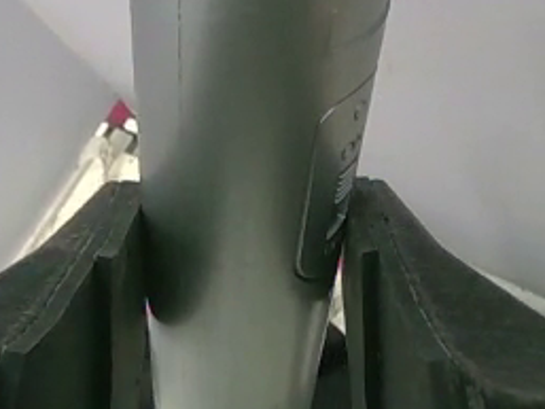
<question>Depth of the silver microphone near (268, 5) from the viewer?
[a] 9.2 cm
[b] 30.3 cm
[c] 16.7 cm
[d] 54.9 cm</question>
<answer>a</answer>
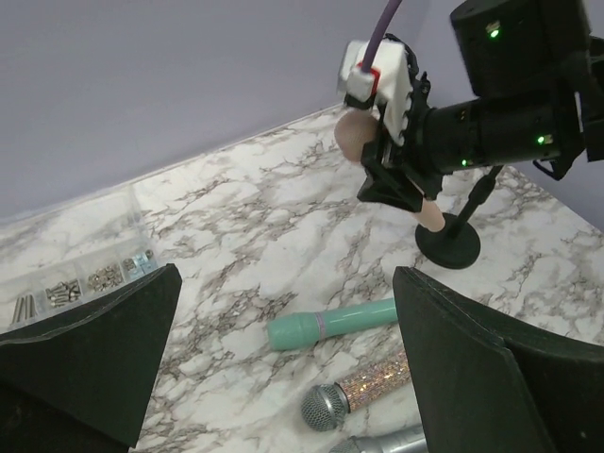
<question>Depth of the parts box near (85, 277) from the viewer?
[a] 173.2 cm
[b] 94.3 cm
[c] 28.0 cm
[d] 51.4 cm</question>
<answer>d</answer>
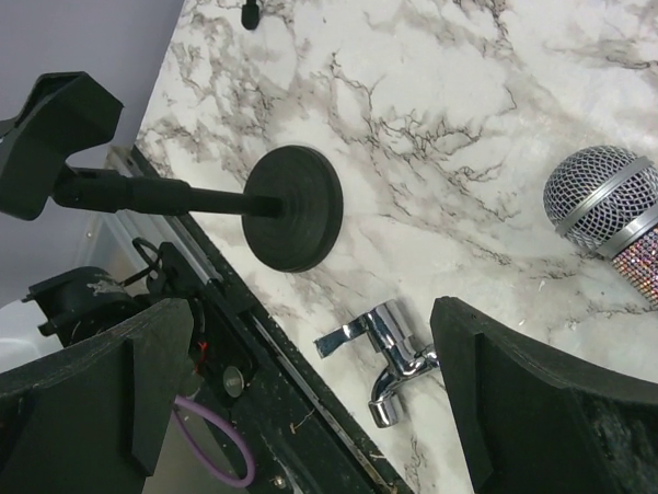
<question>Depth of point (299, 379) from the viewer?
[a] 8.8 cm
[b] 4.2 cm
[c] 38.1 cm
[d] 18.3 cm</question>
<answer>c</answer>
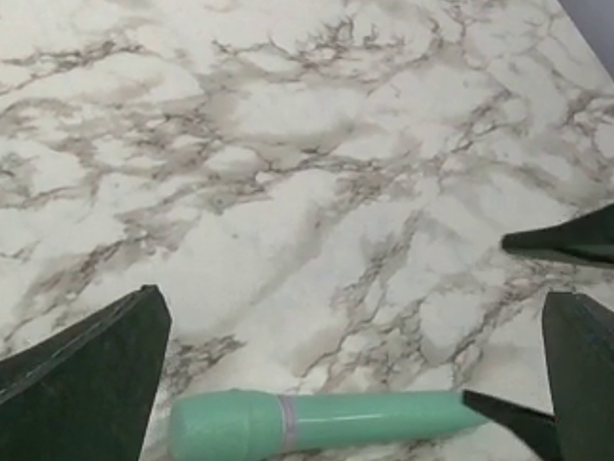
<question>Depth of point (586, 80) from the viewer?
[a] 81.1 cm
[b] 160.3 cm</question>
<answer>a</answer>
